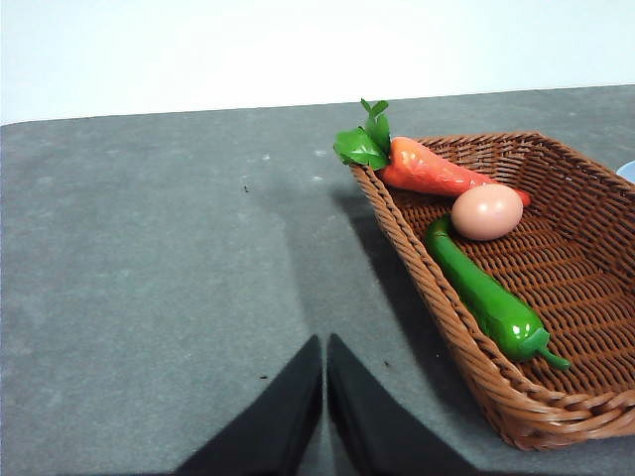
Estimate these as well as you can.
dist the basket at (586, 297) to the green pepper at (486, 293)?

I'd say 98 mm.

How far is the basket at (586, 297) from me, looking through this camera?

Its depth is about 320 mm.

Measure the straight-line distance from the spot at pixel (163, 332) to the spot at pixel (531, 393).

Roughly 232 mm.

